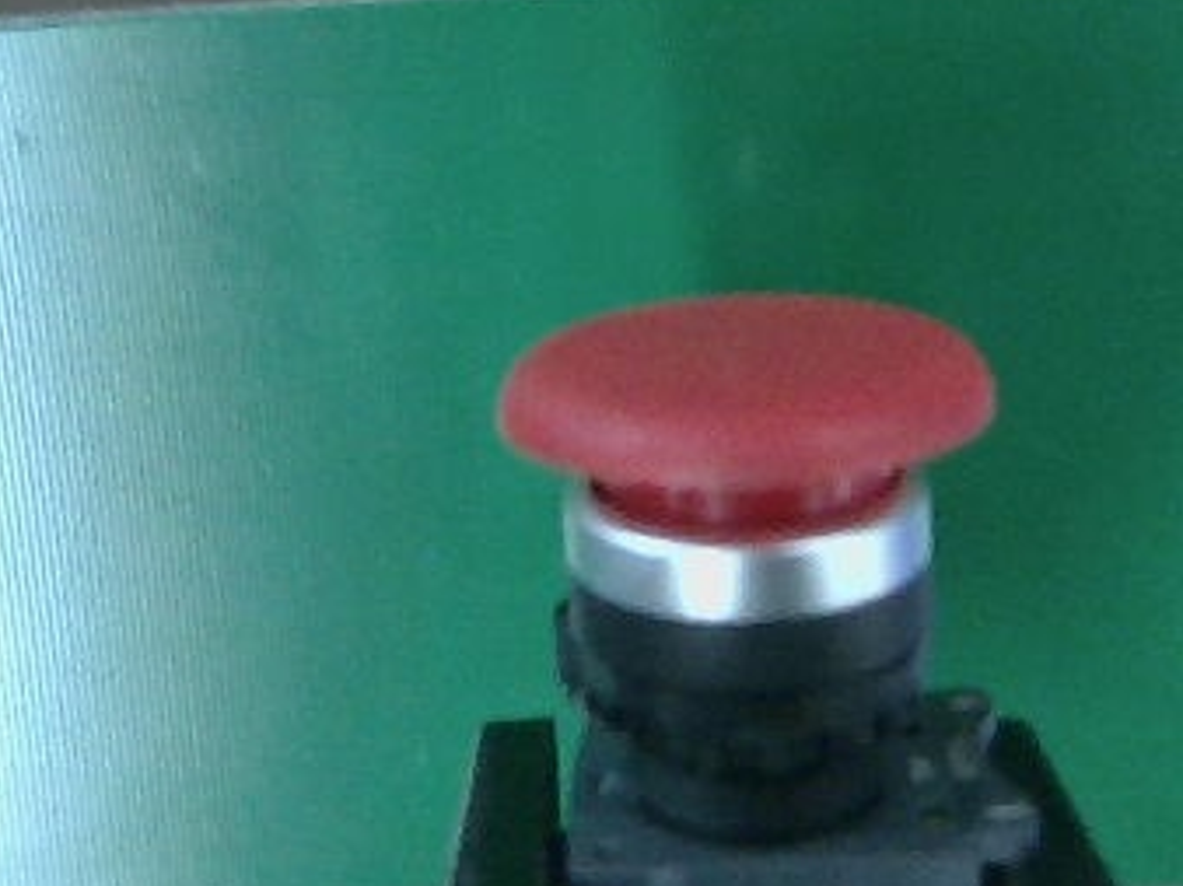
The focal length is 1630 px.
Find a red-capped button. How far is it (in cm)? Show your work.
Location: (733, 411)
Endpoints: (502, 416), (988, 416)
Span in the image = 988 - 502 = 486 px
True span ~ 4.4 cm
Distance from the camera = focal length * true span / span in the image = 1630 * 4.4 / 486 = 14.8 cm
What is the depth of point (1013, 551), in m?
0.20
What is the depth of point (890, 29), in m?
0.19
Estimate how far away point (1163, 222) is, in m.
0.19
